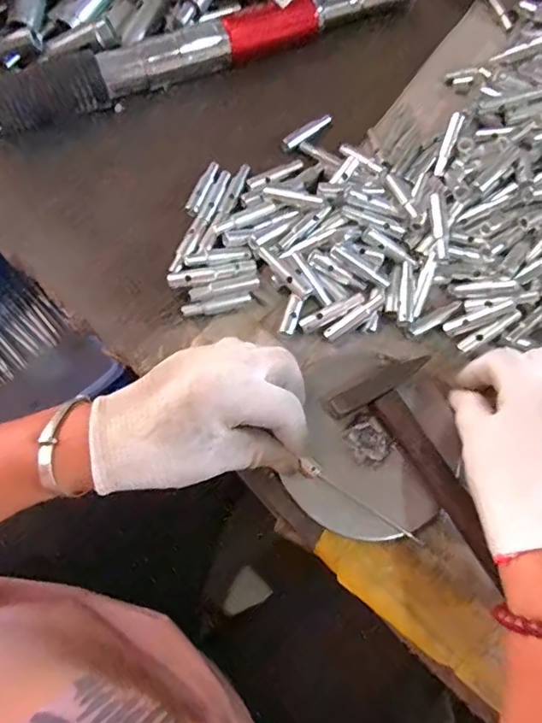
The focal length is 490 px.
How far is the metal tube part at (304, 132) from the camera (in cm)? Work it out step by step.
Endpoints: (282, 148), (332, 116)
True size ≈ 5.0 cm
Apparent size = √((332 - 282)² + (148 - 116)²) = 59 px
Distance = focal length × true size / apparent size = 490 × 5.0 / 59 = 41.5 cm
